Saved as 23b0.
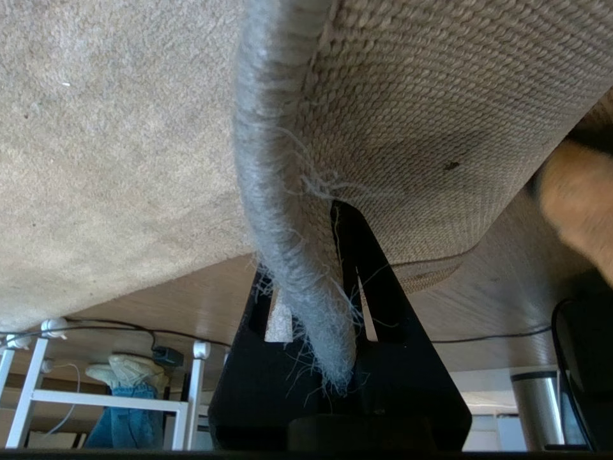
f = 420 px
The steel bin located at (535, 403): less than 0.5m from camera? No
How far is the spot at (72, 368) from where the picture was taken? Roughly 1.507m.
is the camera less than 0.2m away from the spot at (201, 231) No
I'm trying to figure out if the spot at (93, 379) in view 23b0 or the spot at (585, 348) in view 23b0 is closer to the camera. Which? Looks like the spot at (585, 348) in view 23b0.
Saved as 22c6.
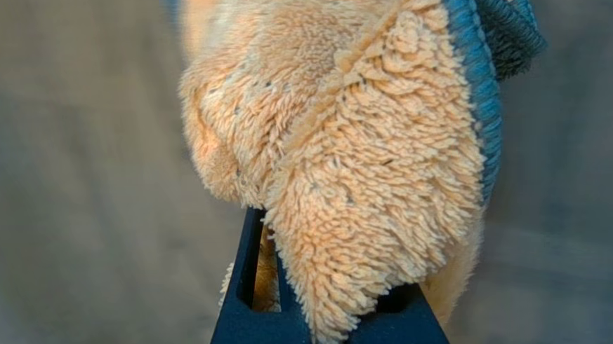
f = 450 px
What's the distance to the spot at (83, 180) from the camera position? Looks like 0.301m.
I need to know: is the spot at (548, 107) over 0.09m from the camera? Yes
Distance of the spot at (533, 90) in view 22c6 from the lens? It's 0.170m away.
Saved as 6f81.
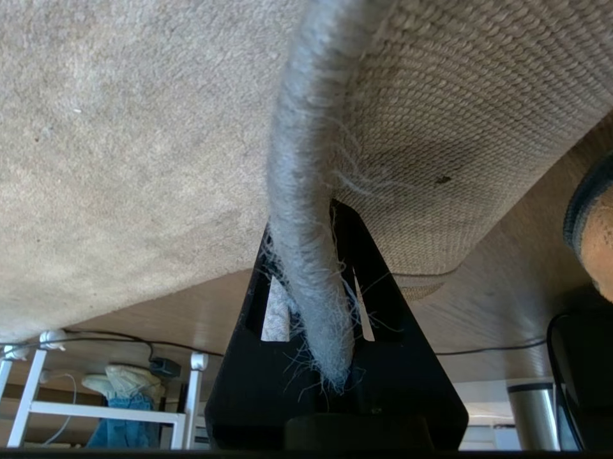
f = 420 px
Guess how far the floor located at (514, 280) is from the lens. Roughly 0.598m from the viewpoint.
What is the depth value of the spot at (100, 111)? It's about 0.291m away.
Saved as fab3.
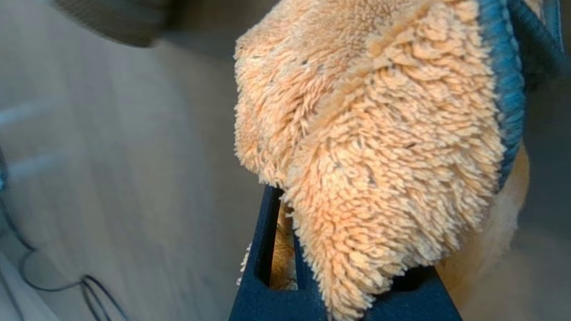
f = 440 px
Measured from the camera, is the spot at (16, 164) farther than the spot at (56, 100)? Yes
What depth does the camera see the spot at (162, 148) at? That's 0.454m.
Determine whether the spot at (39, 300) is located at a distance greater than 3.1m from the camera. No
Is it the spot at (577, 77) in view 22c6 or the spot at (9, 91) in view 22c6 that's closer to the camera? The spot at (577, 77) in view 22c6.
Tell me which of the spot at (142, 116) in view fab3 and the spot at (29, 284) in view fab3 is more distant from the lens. The spot at (29, 284) in view fab3, I'd say.
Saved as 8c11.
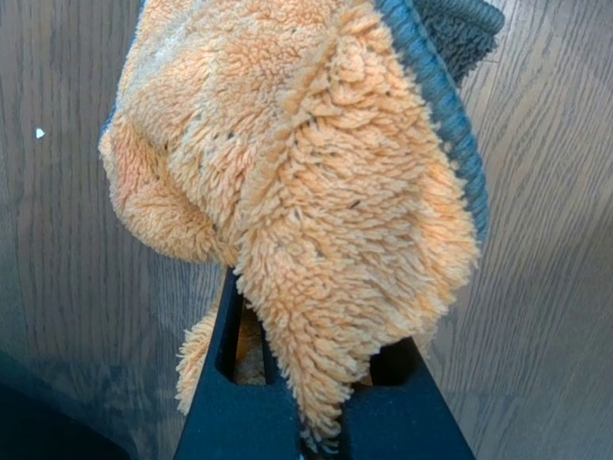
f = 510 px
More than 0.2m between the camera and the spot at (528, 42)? Yes
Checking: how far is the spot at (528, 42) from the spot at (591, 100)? Roughly 0.069m in a straight line.
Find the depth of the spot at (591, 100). It's 0.407m away.
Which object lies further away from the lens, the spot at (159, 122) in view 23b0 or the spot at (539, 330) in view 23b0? It's the spot at (539, 330) in view 23b0.
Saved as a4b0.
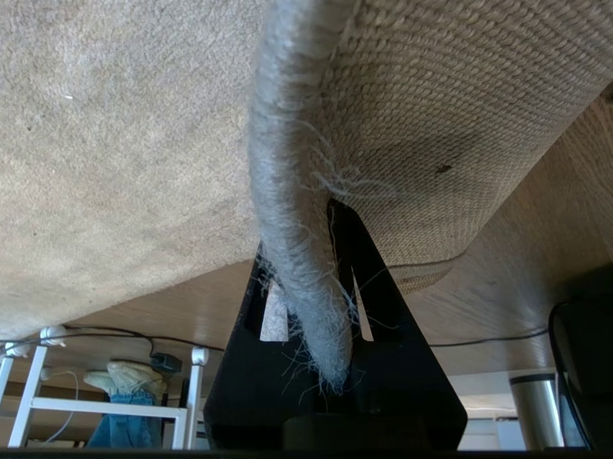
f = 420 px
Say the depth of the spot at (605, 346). About 0.517m.
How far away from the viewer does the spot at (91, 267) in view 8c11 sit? About 0.435m from the camera.
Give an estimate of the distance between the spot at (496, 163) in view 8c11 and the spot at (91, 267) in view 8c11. They're about 0.356m apart.
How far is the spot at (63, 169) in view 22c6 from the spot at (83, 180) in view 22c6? My estimate is 0.018m.
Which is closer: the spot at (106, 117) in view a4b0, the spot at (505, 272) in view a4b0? The spot at (106, 117) in view a4b0, it seems.
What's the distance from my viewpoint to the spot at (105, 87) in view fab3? 0.482m.
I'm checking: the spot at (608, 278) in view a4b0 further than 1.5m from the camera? No
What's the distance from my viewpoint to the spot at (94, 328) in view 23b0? About 0.967m.
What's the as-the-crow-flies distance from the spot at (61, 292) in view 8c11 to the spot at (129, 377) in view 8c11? That's roughly 0.111m.
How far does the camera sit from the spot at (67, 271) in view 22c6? It's about 0.380m away.
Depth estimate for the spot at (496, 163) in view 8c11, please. 0.424m or so.
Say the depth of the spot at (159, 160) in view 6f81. Depth: 0.341m.
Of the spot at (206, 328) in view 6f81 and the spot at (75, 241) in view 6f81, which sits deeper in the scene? The spot at (206, 328) in view 6f81.
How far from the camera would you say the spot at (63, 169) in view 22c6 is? Around 0.303m.
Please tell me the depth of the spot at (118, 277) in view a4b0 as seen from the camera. 0.602m or so.
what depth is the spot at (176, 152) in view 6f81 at Roughly 0.333m.
